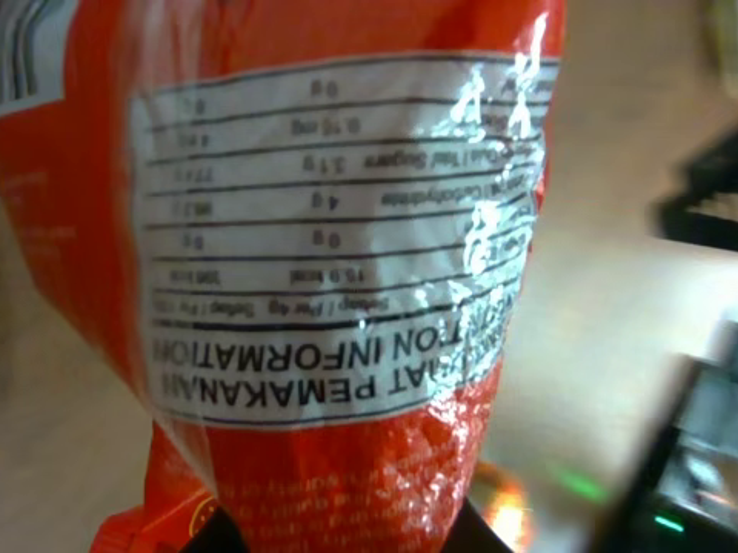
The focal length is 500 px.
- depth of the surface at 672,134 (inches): 17.1
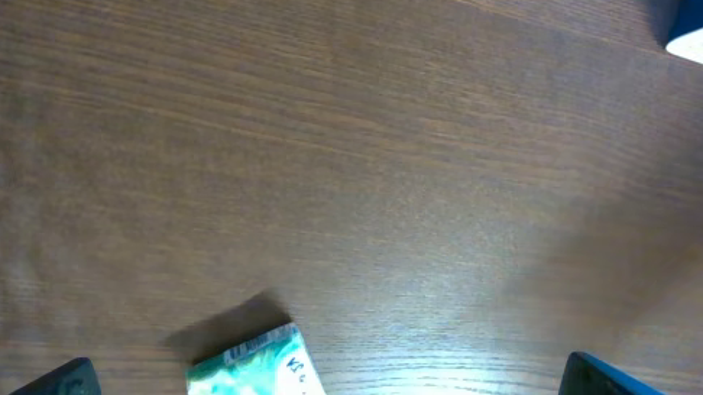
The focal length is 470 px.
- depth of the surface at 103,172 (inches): 10.4
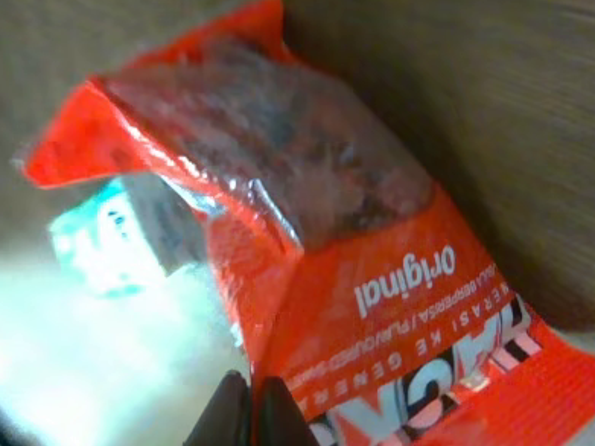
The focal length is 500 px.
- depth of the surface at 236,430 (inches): 2.8
